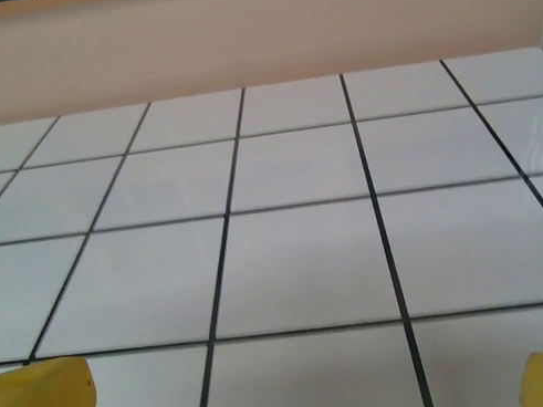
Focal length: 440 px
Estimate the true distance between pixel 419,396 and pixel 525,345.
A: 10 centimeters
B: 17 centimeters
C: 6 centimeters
C: 6 centimeters

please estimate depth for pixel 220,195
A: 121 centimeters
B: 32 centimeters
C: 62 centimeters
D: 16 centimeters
B: 32 centimeters

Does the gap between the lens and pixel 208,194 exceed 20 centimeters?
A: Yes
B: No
A: Yes

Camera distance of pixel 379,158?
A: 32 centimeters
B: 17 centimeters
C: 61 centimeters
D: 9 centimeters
A: 32 centimeters

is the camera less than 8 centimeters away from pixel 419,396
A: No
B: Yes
A: No

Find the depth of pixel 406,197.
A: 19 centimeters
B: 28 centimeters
B: 28 centimeters

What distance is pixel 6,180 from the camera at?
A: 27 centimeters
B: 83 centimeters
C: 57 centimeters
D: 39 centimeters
D: 39 centimeters

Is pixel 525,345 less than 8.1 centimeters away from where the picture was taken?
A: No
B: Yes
A: No

